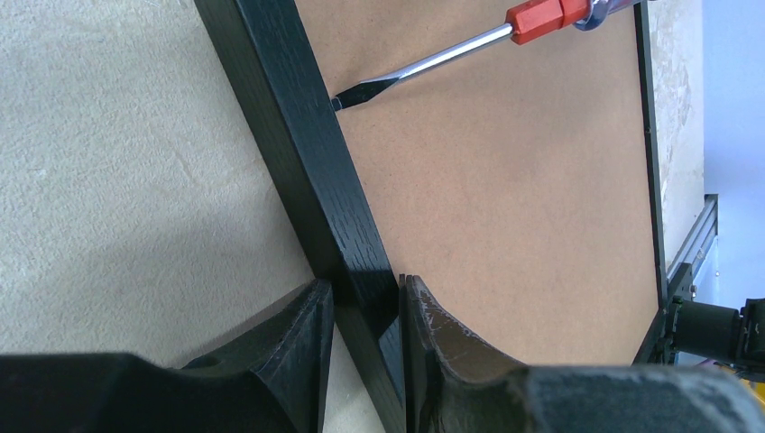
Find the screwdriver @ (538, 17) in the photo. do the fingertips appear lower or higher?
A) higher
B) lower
B

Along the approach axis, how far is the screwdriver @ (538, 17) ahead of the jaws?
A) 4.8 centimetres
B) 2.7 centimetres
A

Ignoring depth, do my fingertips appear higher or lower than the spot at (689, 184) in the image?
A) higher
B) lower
B

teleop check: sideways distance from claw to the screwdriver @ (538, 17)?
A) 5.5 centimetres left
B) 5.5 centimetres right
B

